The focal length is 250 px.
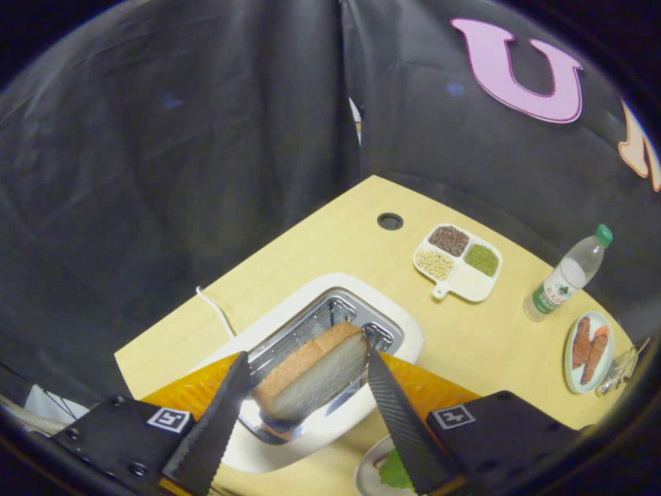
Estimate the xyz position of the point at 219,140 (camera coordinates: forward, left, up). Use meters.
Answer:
(0.479, 0.246, 0.283)

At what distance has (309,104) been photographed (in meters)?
0.522

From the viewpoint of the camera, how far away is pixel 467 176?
20.54 inches

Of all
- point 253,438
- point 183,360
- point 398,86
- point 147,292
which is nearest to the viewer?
point 253,438

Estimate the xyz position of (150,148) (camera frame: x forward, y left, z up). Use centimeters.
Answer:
(37.8, 36.5, 24.2)

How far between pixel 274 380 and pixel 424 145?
2.069 feet

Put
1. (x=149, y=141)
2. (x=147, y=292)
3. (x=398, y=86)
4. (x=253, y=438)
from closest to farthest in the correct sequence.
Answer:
1. (x=253, y=438)
2. (x=149, y=141)
3. (x=398, y=86)
4. (x=147, y=292)

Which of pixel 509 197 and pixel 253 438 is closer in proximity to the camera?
pixel 253 438

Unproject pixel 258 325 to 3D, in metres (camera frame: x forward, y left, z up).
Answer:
(0.201, 0.062, -0.077)

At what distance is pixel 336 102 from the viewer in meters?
0.543

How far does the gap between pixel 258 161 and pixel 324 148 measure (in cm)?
18.1

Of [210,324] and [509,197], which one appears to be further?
[509,197]

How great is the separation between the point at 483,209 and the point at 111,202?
0.862 metres

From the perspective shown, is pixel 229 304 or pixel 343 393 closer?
pixel 343 393

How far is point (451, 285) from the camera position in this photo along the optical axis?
1.230 feet

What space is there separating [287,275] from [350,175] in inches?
17.88

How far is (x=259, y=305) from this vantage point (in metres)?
0.380

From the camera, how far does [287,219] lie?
2.447ft

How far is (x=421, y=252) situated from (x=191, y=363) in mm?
440

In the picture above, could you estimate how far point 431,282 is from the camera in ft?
1.314

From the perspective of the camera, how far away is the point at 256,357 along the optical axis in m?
0.180

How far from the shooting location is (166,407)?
6.1cm

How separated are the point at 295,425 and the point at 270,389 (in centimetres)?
5.0
